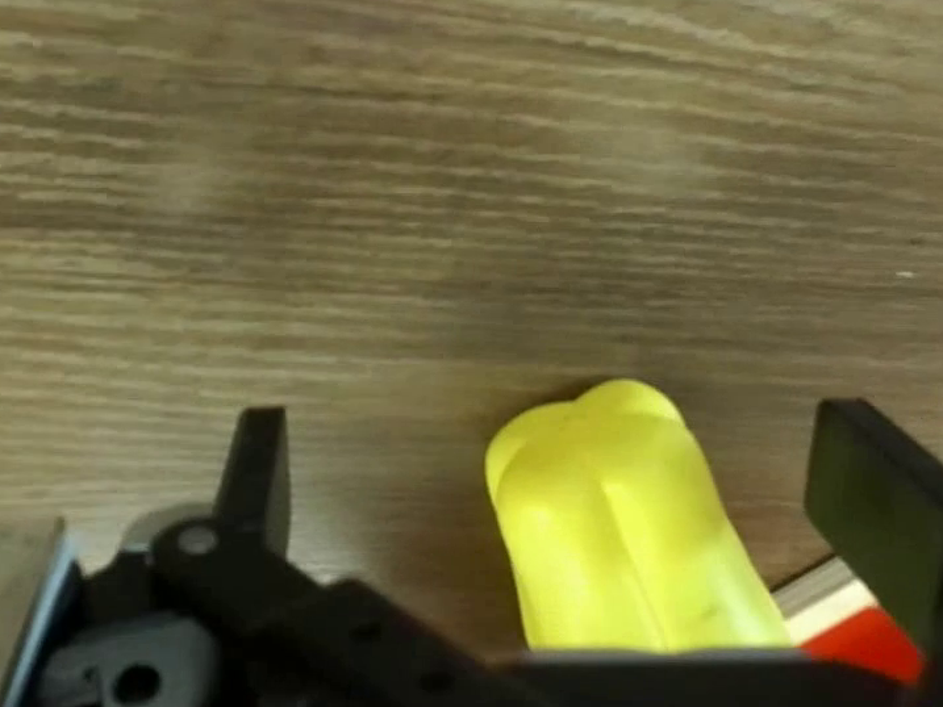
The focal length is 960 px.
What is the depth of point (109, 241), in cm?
17.8
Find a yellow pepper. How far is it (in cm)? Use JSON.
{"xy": [626, 528], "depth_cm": 17.0}
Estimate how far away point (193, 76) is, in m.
0.17
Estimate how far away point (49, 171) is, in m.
0.17
